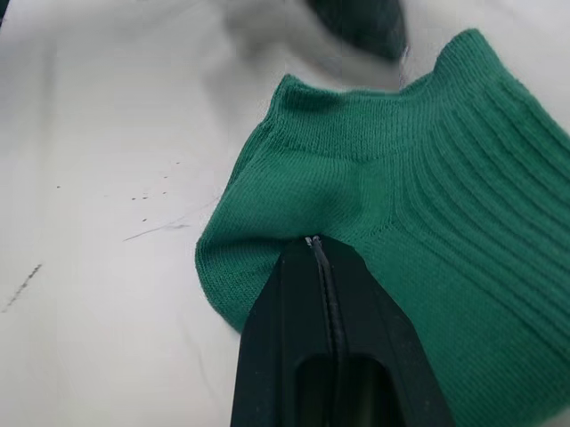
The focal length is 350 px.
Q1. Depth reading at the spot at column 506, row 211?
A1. 8.2 centimetres

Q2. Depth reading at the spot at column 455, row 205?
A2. 9.0 centimetres

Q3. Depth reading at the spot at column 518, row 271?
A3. 7.5 centimetres

